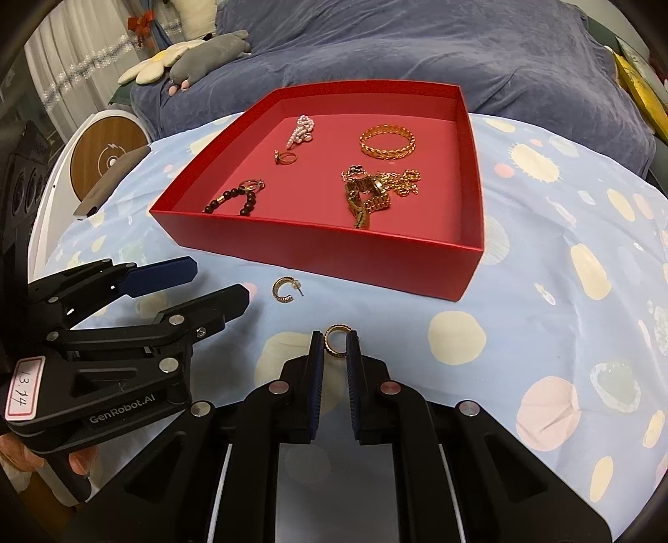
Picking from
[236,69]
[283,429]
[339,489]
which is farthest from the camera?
[236,69]

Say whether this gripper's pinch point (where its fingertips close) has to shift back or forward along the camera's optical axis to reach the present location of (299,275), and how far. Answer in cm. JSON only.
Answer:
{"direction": "forward", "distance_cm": 4.0}

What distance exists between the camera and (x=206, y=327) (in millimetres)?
103

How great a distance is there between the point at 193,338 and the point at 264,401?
0.159 ft

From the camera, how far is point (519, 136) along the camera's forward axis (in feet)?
0.75

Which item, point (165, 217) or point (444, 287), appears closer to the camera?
point (444, 287)

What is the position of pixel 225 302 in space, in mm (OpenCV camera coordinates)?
(-55, 16, 120)

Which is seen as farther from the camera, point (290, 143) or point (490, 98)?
point (490, 98)

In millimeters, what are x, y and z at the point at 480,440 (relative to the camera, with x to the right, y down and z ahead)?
(40, 46, 51)

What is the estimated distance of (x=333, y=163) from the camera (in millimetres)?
231

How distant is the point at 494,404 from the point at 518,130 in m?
0.33

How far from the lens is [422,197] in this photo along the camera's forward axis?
187mm

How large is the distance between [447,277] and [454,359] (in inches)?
1.78

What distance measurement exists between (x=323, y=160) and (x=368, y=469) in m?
0.25

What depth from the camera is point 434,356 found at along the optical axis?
126mm

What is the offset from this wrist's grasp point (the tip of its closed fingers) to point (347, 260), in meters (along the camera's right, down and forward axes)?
(0.006, -0.042, 0.010)

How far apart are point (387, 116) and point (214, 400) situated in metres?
0.33

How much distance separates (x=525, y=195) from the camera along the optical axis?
17.3cm

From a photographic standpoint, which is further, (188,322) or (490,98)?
(490,98)

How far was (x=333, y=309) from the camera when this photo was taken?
0.15 meters

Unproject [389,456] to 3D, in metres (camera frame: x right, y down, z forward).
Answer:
(0.027, 0.092, 0.101)

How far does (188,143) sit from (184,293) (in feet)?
1.07

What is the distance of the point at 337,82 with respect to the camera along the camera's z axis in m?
0.25

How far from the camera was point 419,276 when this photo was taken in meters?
0.13

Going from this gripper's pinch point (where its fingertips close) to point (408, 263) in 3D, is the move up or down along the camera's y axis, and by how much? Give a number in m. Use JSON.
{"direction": "up", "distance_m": 0.040}

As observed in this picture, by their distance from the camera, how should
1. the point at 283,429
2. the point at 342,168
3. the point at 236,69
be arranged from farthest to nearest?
the point at 236,69, the point at 342,168, the point at 283,429

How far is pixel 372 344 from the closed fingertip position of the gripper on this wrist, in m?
0.02
